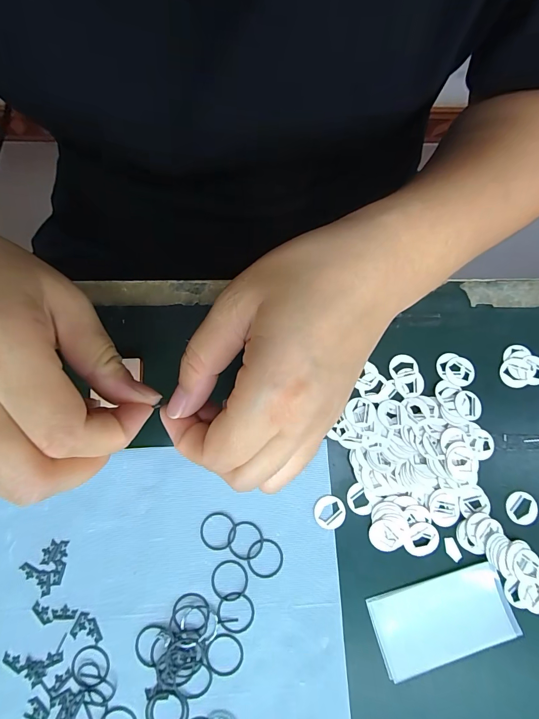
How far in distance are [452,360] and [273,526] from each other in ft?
0.491

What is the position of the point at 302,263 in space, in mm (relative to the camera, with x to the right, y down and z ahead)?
(13, -39, 141)

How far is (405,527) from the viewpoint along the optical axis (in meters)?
0.201

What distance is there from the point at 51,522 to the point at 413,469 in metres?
0.212

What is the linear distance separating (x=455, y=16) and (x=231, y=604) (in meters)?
0.314

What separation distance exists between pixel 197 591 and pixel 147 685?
0.172 ft

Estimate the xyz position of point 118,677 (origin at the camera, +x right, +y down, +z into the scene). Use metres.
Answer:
(-0.082, 0.173, 0.192)

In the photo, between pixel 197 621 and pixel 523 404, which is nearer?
pixel 197 621

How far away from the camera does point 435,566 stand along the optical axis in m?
0.203

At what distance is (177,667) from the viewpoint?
192 millimetres

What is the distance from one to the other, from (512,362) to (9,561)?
1.053 ft

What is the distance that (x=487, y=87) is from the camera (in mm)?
203

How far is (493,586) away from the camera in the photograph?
0.649 feet

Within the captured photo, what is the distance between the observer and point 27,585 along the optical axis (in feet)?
0.650

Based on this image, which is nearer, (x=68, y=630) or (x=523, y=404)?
(x=68, y=630)

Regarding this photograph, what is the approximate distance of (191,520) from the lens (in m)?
0.205

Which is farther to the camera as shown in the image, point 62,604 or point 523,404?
point 523,404

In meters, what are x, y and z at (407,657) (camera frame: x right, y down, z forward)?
(0.076, 0.164, 0.194)

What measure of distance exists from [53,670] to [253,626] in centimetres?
11.1

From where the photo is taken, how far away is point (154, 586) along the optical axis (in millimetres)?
199

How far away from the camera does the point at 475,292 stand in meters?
0.229
